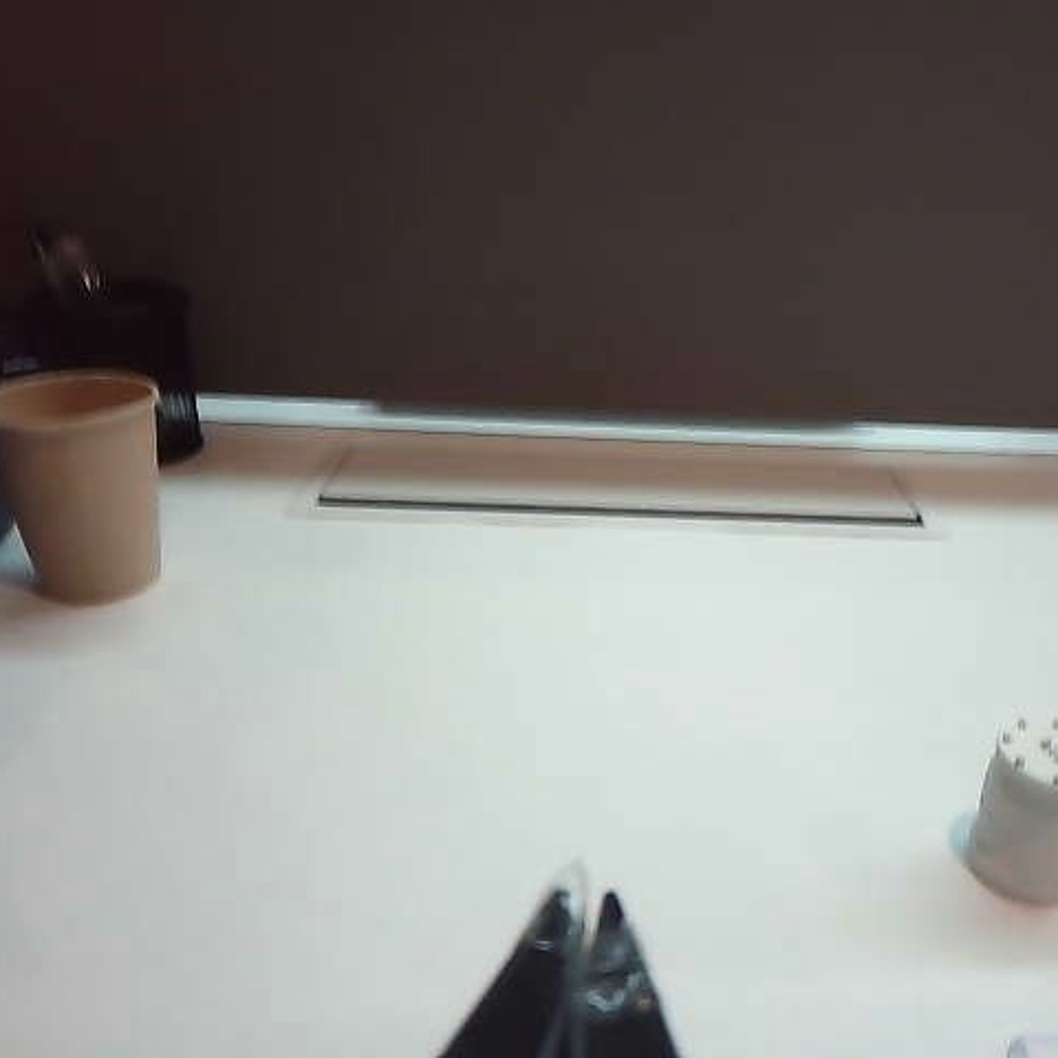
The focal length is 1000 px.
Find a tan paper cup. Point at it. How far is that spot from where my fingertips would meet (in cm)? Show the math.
Where the fingertips would meet: at (580, 932), depth ≈ 9.5 cm
Tan paper cup: at (78, 483), depth ≈ 45.2 cm
Ahead = object depth − fingertip depth = 45.2 − 9.5 = 35.7 cm
Right of the fingertips ≈ -26.0 cm
Down from the fingertips ≈ -5.9 cm
Straight-line distance = √(ahead² + right² + down²) = √(35.7² + (-26.0)² + (-5.9)²) = 44.6 cm
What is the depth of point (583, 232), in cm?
65.8
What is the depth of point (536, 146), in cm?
63.2
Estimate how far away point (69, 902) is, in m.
0.317
